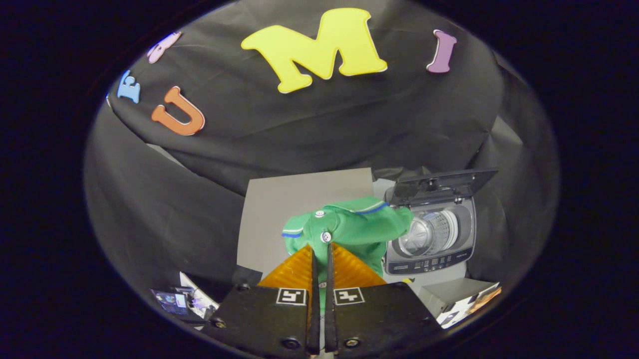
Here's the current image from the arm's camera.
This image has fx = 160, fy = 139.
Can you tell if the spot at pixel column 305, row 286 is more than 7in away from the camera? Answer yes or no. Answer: No
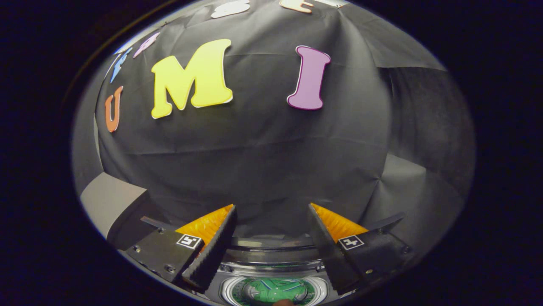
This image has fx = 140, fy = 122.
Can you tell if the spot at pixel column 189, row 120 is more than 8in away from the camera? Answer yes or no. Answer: Yes
